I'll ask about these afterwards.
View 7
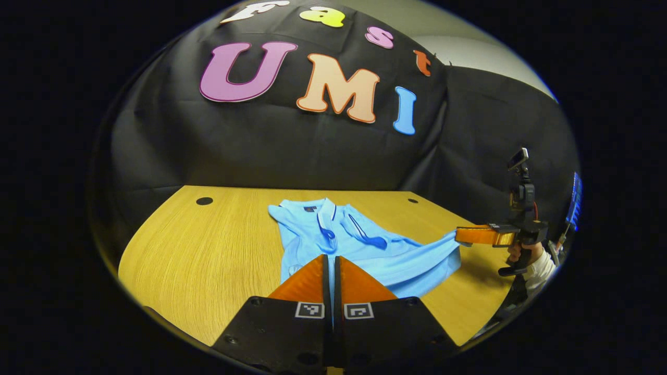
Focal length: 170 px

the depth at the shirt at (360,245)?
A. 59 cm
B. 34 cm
B
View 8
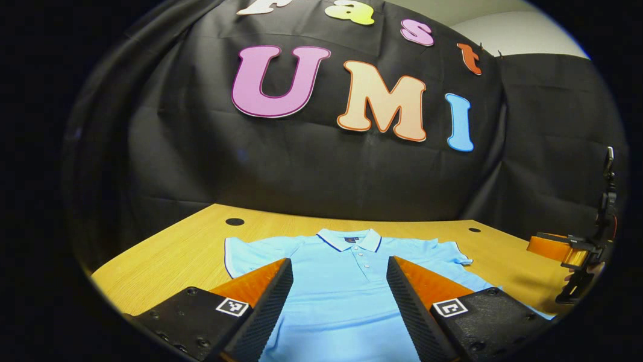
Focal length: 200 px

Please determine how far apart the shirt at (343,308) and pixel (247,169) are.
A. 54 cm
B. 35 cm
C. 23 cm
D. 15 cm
A
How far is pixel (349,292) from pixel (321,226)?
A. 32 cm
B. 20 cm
A
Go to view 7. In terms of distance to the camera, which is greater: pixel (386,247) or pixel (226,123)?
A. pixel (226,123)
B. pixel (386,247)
A
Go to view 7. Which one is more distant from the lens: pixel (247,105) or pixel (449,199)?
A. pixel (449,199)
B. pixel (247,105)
A
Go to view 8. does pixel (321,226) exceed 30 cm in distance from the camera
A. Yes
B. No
A
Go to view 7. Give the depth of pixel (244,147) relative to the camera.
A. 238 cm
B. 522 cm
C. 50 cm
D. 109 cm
C
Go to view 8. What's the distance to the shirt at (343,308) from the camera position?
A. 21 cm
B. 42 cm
A
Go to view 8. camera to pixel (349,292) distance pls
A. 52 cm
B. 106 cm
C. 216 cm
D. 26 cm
D
